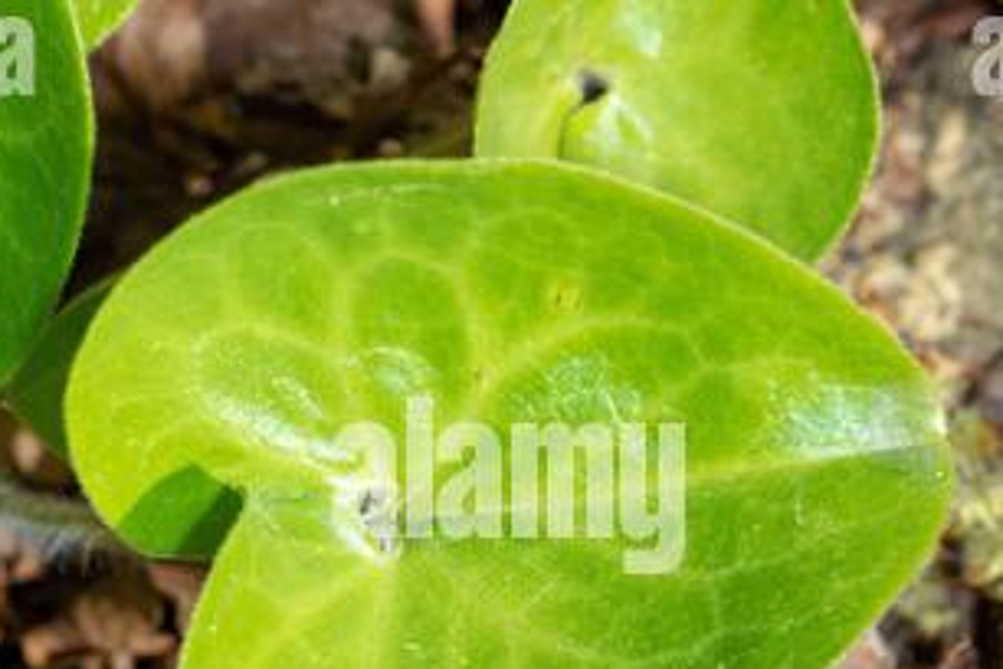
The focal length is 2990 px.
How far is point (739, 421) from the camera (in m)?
0.187
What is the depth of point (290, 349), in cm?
18.9
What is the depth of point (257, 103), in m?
0.256
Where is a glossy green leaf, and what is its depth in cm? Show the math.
Pixel: (490, 634)
Opposite edges: (122, 529), (942, 483)
Apparent size = √((942 - 122)² + (529 - 483)²) = 821 px
True size ≈ 5.2 cm
Distance = focal length · true size / apparent size = 2990 · 5.2 / 821 = 18.9 cm
